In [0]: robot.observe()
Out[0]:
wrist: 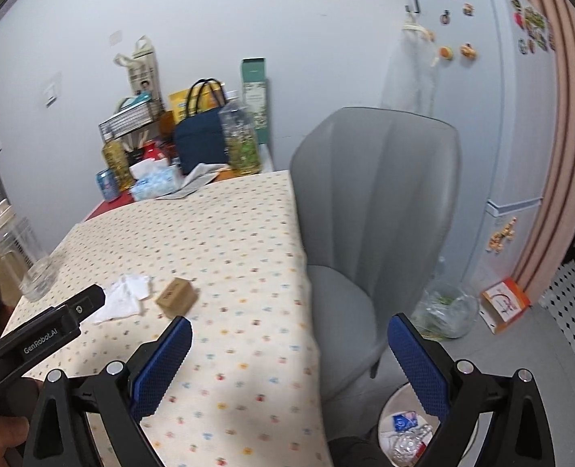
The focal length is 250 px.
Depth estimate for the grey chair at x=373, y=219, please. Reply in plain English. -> Seen from the camera, the grey chair at x=373, y=219 lies at a depth of 57.8 cm.
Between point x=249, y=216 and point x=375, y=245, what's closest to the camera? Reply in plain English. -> Between point x=375, y=245 and point x=249, y=216, the nearer to the camera turns out to be point x=249, y=216.
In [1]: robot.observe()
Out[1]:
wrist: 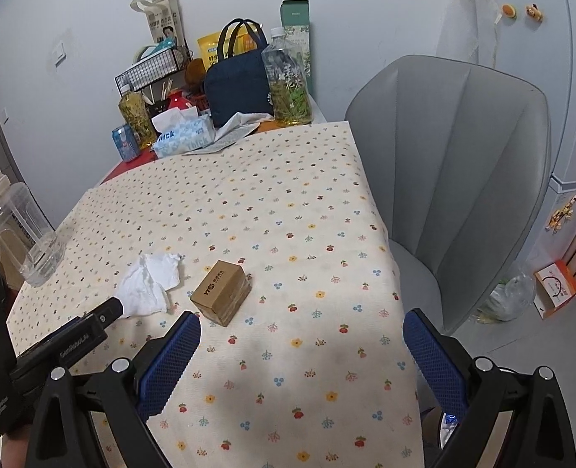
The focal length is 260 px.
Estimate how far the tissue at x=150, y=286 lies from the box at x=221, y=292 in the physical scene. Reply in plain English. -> The distance of the box at x=221, y=292 from the tissue at x=150, y=286 is about 9.8 cm.
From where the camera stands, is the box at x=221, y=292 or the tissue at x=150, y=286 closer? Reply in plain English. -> When the box at x=221, y=292 and the tissue at x=150, y=286 are compared by distance to the camera, the closer is the box.
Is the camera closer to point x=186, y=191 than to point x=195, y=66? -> yes
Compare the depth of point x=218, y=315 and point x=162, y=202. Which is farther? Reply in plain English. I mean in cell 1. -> Looking at point x=218, y=315 and point x=162, y=202, the one further back is point x=162, y=202.
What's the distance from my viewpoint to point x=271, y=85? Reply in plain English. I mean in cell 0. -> The camera sees point x=271, y=85 at a depth of 88.8 cm.
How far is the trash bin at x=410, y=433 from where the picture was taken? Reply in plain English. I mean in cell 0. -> The estimated depth of the trash bin at x=410, y=433 from the camera is 46.5 cm.
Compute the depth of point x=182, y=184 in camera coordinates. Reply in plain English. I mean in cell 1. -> The z-distance from the camera to point x=182, y=184 is 42.9 cm.
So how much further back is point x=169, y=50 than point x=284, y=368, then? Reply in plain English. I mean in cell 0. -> The additional distance from the camera to point x=169, y=50, beyond point x=284, y=368, is 52.2 cm.
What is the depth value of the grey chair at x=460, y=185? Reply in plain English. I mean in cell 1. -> The depth of the grey chair at x=460, y=185 is 41.0 cm.
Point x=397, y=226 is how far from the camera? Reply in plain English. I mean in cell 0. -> The camera depth at point x=397, y=226 is 49.9 cm.
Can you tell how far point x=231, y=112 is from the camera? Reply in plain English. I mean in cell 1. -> The camera is separated from point x=231, y=112 by 58.8 cm.
